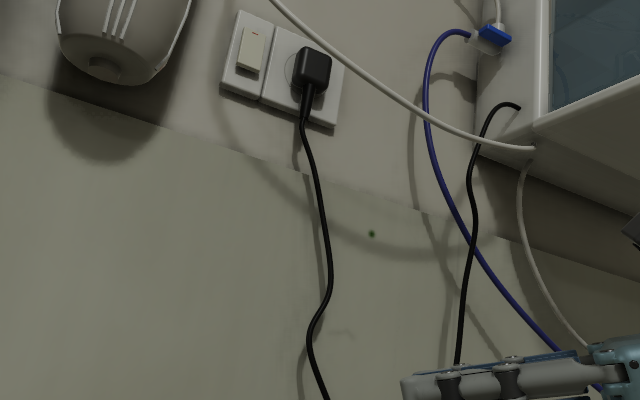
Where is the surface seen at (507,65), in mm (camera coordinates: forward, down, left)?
(599, -158, -220)

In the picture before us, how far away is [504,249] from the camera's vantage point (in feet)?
1.960

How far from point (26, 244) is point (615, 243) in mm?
708

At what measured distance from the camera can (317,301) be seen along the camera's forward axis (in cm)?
47.4

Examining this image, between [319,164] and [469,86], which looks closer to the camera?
[319,164]

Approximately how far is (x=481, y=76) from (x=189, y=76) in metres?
0.364

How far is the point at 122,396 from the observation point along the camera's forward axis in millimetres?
384

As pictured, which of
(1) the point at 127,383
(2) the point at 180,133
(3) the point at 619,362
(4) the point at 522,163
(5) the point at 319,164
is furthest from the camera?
(4) the point at 522,163

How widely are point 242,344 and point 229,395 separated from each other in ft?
0.135

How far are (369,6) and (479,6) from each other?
0.601 feet

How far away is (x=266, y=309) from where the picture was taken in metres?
0.450

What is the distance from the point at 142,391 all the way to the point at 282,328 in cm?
12.4

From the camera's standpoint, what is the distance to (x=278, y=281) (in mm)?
460

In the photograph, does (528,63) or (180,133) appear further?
(528,63)

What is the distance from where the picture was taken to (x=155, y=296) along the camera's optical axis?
41.0cm

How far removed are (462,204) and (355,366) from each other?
231mm

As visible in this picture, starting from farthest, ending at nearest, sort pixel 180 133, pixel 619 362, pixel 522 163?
pixel 522 163 > pixel 180 133 > pixel 619 362

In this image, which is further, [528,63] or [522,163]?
[522,163]

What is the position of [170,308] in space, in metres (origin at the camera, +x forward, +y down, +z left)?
(0.413, 0.088, 0.121)

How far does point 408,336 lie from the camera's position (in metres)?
0.511

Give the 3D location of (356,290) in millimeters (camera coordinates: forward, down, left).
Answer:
(495, 88, -35)

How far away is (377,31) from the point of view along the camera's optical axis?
590 mm

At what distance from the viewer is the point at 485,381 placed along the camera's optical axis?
29.4 centimetres
